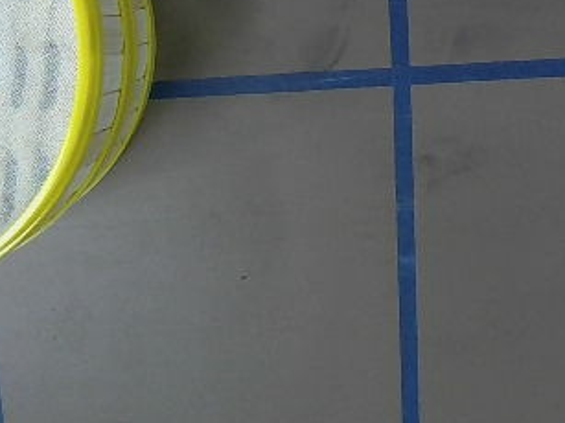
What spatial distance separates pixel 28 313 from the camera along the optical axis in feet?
1.63

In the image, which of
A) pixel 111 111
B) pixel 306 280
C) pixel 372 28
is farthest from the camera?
pixel 306 280

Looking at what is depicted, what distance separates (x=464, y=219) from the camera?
0.47m

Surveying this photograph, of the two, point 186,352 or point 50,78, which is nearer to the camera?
point 50,78

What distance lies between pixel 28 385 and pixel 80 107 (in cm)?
24.5

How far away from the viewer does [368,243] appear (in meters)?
0.48

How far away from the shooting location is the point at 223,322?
493mm

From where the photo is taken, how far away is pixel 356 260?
1.576 feet

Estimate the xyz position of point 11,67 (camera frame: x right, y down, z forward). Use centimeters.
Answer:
(-12.0, -6.4, 37.7)

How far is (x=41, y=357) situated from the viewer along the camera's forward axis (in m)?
0.50

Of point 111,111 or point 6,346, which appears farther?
point 6,346

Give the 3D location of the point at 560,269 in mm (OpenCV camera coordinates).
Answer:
(155, 32, 476)

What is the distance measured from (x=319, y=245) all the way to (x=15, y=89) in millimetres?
187

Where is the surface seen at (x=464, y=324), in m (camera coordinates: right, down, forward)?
(0.103, 0.064, 0.487)

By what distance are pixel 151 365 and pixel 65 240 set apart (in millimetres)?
88

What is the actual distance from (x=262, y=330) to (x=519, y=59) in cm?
20.8

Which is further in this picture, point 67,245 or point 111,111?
point 67,245

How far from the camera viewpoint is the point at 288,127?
46.4 cm

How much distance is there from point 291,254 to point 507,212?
12.2 centimetres

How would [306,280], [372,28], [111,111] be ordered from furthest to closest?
[306,280]
[372,28]
[111,111]

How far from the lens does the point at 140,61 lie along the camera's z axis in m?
0.40

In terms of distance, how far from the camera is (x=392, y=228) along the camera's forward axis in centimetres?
47.5

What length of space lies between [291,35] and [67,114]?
13.3cm
